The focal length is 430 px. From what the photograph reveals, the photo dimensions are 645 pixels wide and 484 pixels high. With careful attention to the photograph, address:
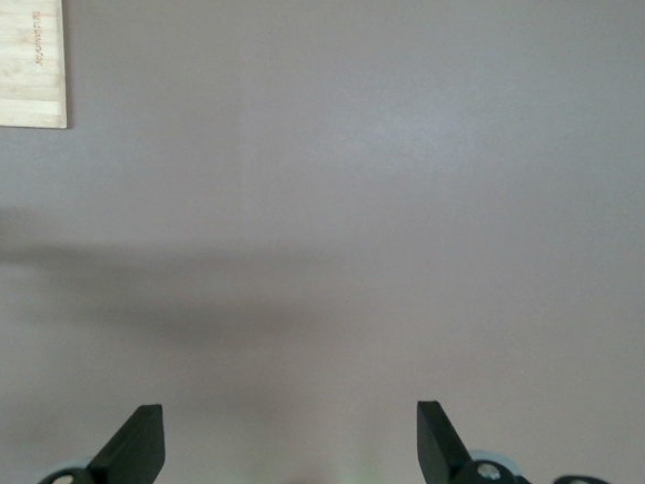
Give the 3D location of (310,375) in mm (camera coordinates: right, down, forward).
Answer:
(-18, 209, 669)

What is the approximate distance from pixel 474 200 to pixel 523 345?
0.233 m

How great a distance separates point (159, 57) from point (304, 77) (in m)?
0.210

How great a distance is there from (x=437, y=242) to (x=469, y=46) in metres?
0.275

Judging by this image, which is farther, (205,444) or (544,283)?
(205,444)

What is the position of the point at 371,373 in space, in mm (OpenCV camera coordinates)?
(77, 204, 664)

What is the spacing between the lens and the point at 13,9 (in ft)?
2.016

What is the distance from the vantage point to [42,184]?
65.0cm

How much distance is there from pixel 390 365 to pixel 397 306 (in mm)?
94

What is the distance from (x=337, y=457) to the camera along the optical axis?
26.96 inches

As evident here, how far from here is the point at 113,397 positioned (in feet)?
2.260

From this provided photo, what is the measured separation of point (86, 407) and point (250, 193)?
0.450 m

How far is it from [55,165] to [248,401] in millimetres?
469

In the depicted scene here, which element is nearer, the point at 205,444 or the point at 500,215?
the point at 500,215

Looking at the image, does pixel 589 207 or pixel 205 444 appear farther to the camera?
pixel 205 444

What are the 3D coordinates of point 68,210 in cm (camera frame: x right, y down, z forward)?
(-38.9, -4.8, 65.3)

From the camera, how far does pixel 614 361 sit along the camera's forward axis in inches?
25.32

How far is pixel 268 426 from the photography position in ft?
2.241

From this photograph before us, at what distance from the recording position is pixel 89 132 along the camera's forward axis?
63.7 centimetres

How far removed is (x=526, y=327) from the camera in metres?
0.643

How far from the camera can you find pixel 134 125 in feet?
2.077
